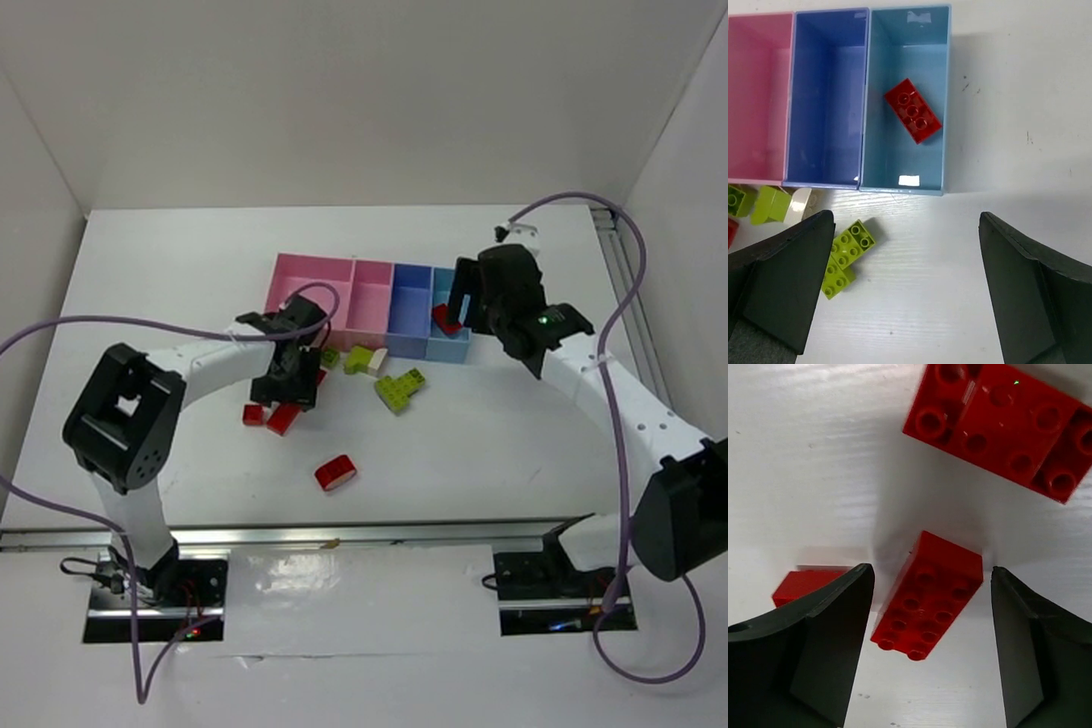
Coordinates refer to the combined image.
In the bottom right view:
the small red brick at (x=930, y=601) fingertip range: 0.014 m
